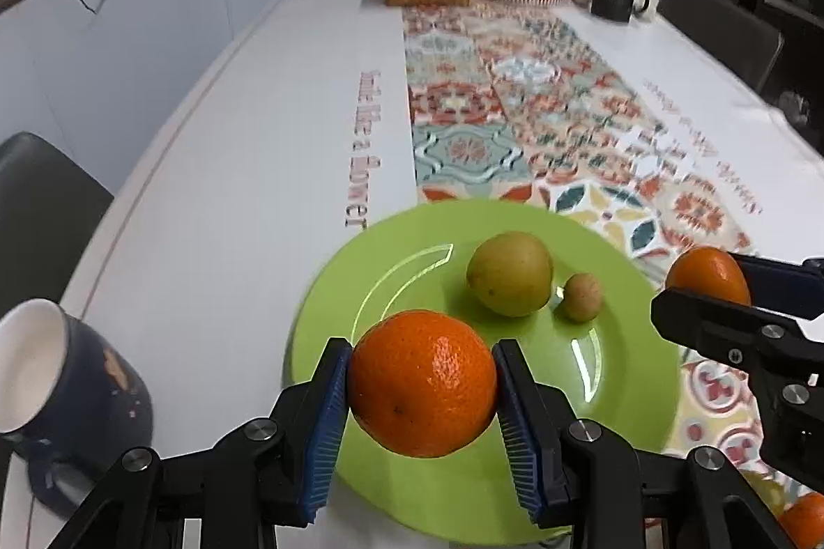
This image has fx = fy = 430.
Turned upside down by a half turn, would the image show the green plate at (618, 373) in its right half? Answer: no
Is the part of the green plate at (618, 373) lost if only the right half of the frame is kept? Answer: no
